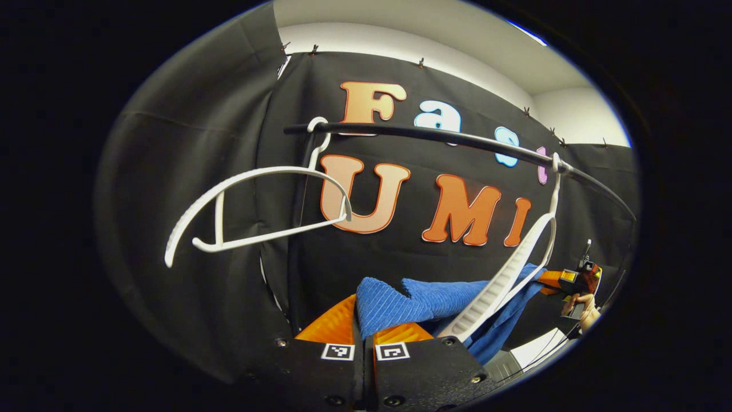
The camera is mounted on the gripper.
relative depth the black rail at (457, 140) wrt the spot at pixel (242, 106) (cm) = -29
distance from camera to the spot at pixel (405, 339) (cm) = 7
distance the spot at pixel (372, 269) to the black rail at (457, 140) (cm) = 70
